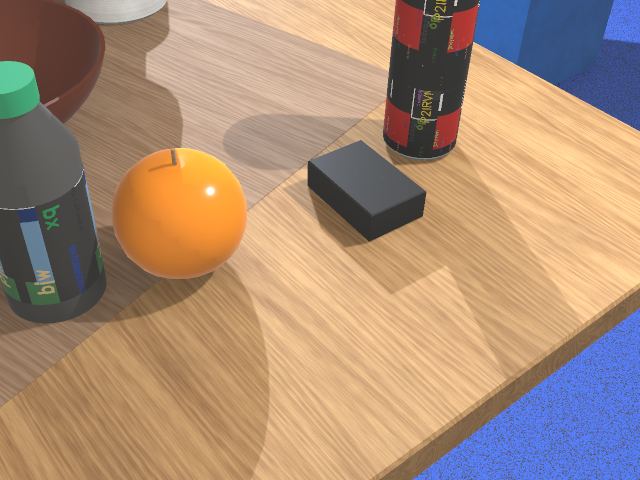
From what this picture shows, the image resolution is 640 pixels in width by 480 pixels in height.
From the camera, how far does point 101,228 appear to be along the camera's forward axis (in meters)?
0.507

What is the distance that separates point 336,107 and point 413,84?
102mm

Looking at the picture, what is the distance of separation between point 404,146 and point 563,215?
11.7 centimetres

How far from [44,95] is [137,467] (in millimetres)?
337

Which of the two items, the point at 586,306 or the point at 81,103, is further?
the point at 81,103

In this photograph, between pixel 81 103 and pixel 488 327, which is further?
pixel 81 103

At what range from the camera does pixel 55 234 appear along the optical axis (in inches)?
16.15

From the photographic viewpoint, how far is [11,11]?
2.053 feet

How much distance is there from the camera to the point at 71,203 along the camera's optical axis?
408 millimetres

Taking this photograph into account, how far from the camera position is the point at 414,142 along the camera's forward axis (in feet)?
1.827

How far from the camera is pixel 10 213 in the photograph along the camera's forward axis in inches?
15.51

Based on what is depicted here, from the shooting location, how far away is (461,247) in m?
0.504

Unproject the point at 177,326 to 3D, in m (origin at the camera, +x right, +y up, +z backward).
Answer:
(-0.079, -0.048, -0.449)

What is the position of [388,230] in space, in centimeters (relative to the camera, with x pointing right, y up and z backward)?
(4.3, 0.6, -51.0)

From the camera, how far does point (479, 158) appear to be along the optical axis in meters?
0.575

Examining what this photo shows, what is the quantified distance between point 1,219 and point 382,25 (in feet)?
1.400

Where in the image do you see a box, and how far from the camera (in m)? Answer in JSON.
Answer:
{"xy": [366, 189], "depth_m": 0.509}

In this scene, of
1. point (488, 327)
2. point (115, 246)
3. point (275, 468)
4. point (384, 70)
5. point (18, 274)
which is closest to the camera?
point (275, 468)
